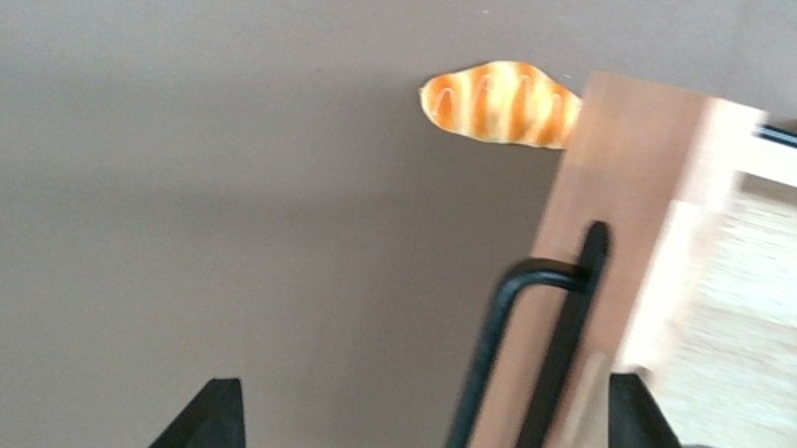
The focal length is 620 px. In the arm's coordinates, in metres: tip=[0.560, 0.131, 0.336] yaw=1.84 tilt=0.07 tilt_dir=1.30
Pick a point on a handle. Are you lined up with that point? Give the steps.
Handle: at (485, 362)
Spot straight below the gripper: (423, 139)
Gap right in the picture ≈ 0.024 m
Gap up in the picture ≈ -0.045 m
Picture right, in the arm's axes = (cos(yaw), sin(yaw)) = (cos(1.84), sin(1.84)) = (-0.266, 0.964)
Picture up, in the arm's axes = (-sin(yaw), cos(yaw)) = (-0.964, -0.266)
Move = gap right × picture right + gap up × picture up = 0.024 × (-0.266, 0.964) + (-0.045) × (-0.964, -0.266) = (0.037, 0.035) m
New position = tip + move = (0.560, 0.131) + (0.037, 0.035) = (0.597, 0.166) m
Length of the move = √(0.037² + 0.035²) = 0.051 m
Lined up (within 0.02 m)? 0.051 ≥ 0.02, so no
